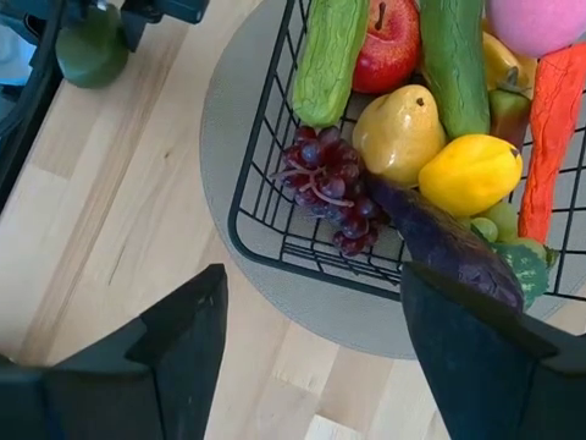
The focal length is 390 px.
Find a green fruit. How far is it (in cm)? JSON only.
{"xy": [322, 91], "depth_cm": 26.8}
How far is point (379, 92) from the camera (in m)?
0.318
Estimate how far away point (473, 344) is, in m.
0.069
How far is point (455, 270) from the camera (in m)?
0.195
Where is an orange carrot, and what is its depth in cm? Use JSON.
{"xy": [563, 66], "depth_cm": 26.2}
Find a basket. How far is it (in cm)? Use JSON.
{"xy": [278, 237], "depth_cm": 35.0}
